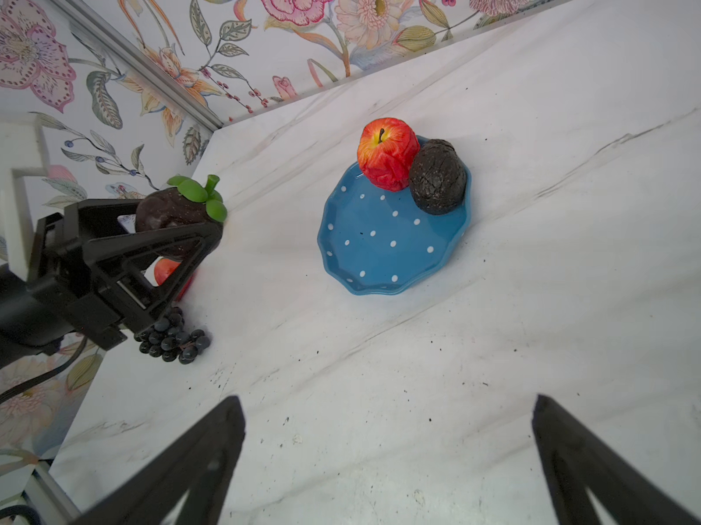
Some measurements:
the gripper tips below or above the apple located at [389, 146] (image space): below
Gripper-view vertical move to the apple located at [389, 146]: up
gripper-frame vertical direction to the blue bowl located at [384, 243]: down
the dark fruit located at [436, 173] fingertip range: 22 cm
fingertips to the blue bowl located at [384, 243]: 25 cm
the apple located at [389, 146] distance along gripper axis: 26 cm
